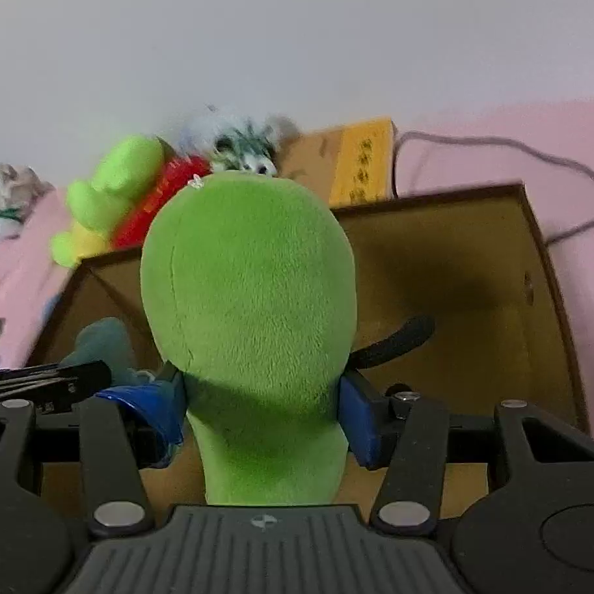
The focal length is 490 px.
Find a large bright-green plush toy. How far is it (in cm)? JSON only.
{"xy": [246, 272], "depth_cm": 11.5}
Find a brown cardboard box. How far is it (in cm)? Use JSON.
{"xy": [462, 257], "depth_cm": 30.2}
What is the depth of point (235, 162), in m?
0.51
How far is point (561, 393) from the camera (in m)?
0.19
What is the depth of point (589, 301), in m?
0.30
